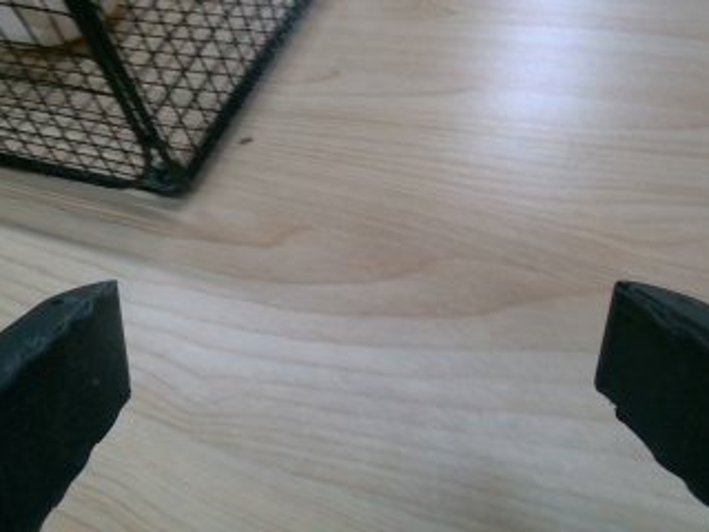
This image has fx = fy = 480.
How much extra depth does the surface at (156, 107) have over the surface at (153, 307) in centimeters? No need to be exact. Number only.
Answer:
6
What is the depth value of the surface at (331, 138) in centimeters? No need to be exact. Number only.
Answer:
21
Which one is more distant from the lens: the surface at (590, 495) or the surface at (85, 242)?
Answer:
surface at (85, 242)
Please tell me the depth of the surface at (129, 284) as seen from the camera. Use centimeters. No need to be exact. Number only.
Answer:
17
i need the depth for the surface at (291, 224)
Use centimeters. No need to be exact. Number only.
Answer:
19
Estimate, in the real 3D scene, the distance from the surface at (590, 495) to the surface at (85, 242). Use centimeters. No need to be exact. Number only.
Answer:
19
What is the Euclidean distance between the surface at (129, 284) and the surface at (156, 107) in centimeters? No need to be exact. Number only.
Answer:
10
